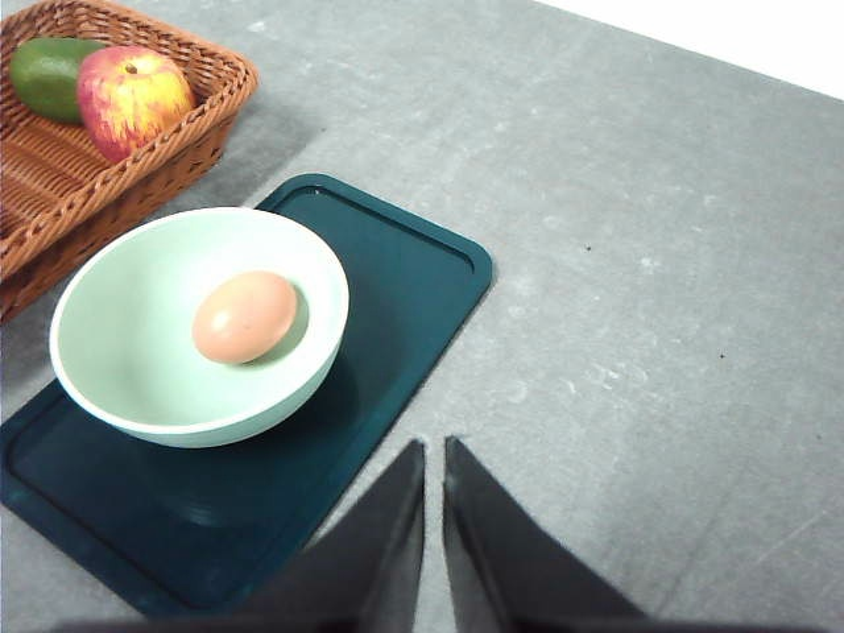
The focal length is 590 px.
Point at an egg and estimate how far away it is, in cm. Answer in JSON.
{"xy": [243, 318], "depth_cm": 30.7}
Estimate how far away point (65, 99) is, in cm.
40.5
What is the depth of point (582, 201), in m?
0.435
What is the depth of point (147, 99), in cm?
36.5
